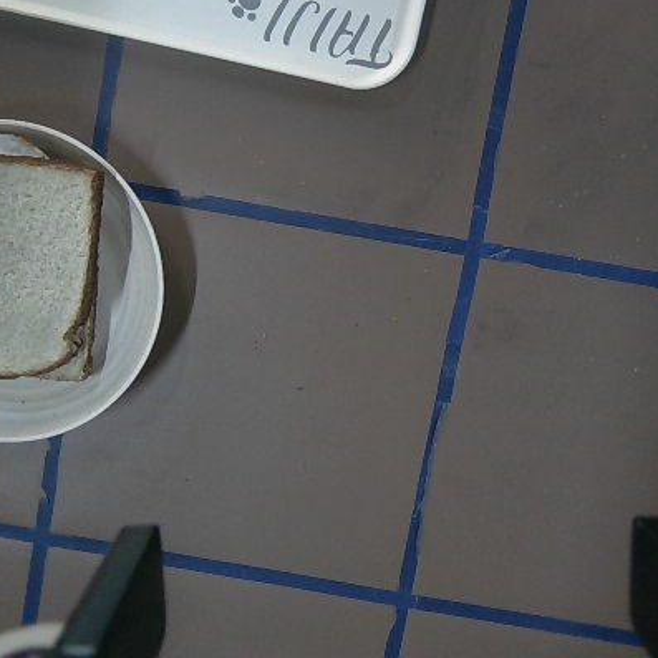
### How should the TCP move vertically in its camera image, up or down, to point straight at the bread @ <2, 226>?
Up.

### Does reaching the bread @ <2, 226> mean moving the hand left or right?
Left.

### Estimate the left/right move needed to align the gripper with the plate @ <5, 410>.
Left: 22.8 centimetres.

### how far forward along the gripper's pointing direction is the plate @ <5, 410> relative to the finger tips
About 33.7 centimetres.

